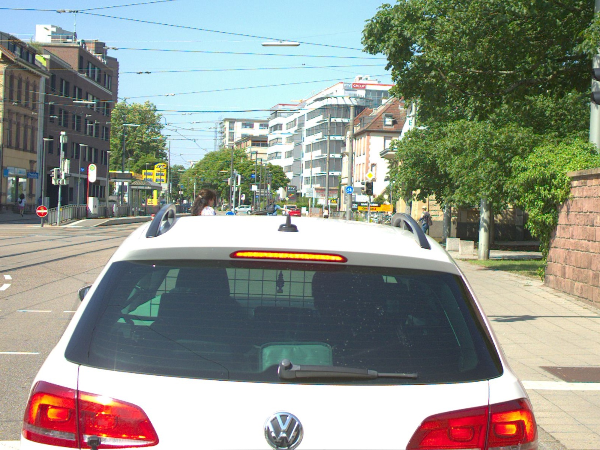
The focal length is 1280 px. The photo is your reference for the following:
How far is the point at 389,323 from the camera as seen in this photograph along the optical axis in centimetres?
383

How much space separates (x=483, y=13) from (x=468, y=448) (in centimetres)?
2167

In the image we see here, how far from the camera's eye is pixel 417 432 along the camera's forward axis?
3638mm

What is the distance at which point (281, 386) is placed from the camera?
3.67m

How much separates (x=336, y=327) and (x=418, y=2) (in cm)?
2252

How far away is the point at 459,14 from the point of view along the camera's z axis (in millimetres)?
25752

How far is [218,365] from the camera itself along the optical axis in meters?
3.64

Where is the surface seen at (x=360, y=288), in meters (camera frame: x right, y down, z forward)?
(0.18, 0.19, 3.92)

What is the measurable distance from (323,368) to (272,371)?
0.17 metres

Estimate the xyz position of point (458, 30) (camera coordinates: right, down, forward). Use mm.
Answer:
(3118, -3790, 25155)

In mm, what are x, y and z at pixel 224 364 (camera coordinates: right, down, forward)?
(-220, 400, 3716)

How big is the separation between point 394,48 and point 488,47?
269 cm

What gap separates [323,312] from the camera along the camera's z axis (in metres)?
3.78

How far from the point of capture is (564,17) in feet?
84.1

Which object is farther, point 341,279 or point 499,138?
point 499,138

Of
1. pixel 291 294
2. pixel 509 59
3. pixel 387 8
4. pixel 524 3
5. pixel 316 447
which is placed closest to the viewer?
pixel 316 447

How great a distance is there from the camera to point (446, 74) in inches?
1094

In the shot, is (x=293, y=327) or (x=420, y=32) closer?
(x=293, y=327)

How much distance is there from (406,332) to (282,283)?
41 cm

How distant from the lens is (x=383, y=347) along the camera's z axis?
375 cm

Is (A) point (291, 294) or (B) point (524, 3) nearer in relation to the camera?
(A) point (291, 294)

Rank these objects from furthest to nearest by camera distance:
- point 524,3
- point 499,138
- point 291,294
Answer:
1. point 499,138
2. point 524,3
3. point 291,294

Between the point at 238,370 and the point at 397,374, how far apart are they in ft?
1.51
